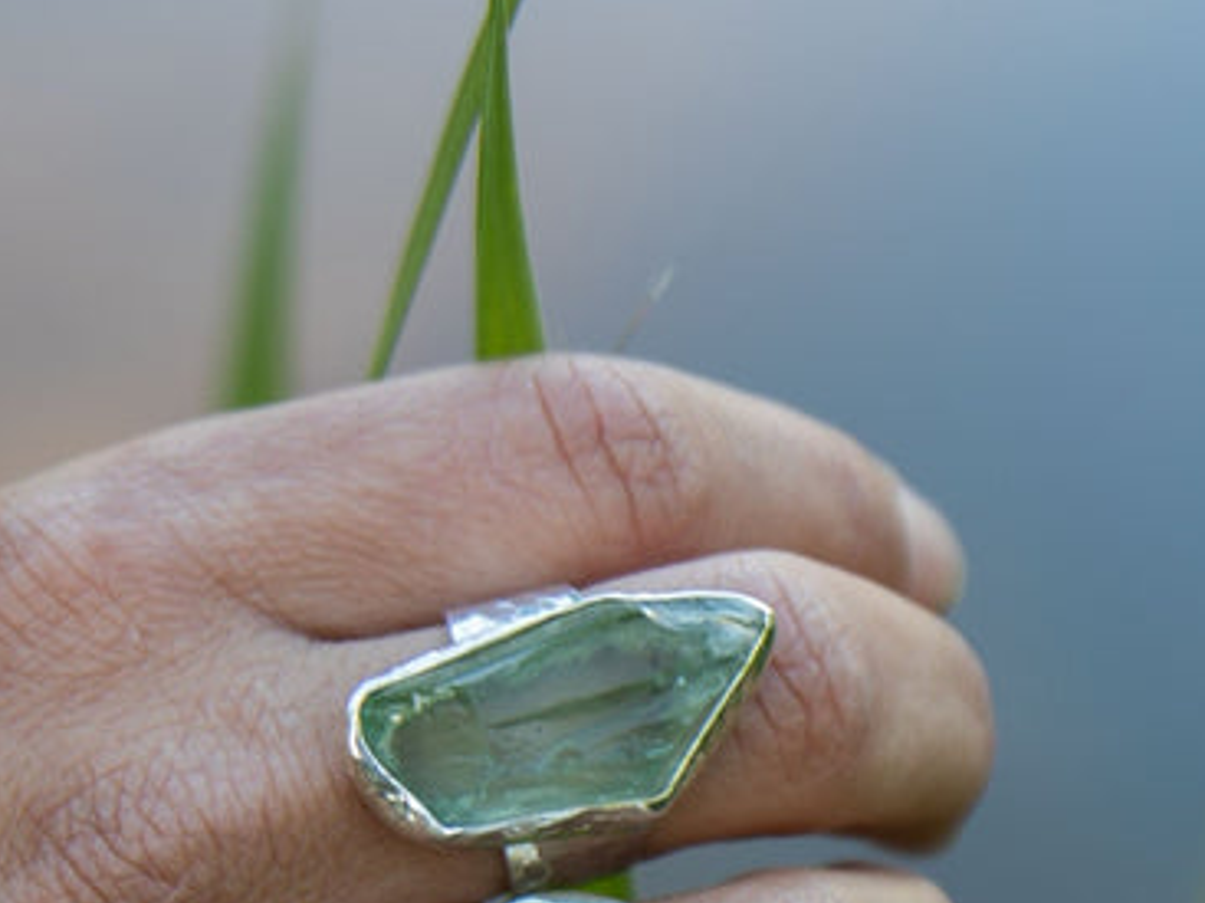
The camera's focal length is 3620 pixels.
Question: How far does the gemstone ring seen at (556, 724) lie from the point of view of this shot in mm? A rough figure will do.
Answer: 281

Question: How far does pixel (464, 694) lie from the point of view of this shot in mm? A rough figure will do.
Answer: 280

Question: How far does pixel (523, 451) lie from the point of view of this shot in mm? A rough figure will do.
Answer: 296

